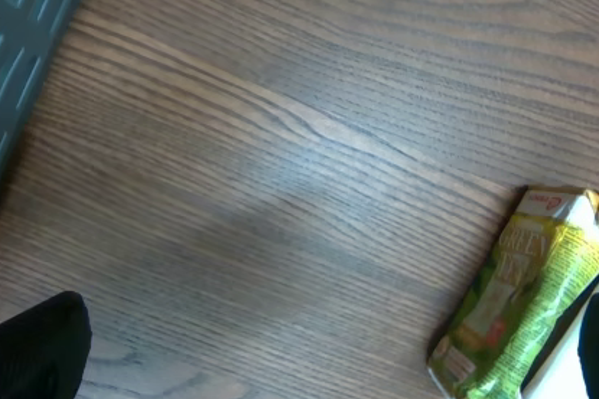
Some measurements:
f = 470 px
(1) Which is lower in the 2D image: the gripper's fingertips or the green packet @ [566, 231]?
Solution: The gripper's fingertips are lower in the 2D image.
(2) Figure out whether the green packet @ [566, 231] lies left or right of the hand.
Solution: Looks like right.
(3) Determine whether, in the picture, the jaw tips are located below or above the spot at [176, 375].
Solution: The jaw tips appear above the spot at [176, 375] in the picture.
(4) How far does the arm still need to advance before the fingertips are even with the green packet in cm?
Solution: The green packet: 13 centimeters.
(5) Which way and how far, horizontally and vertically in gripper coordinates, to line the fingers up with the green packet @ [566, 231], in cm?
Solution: You'd move 13 centimeters right and 7 centimeters down.
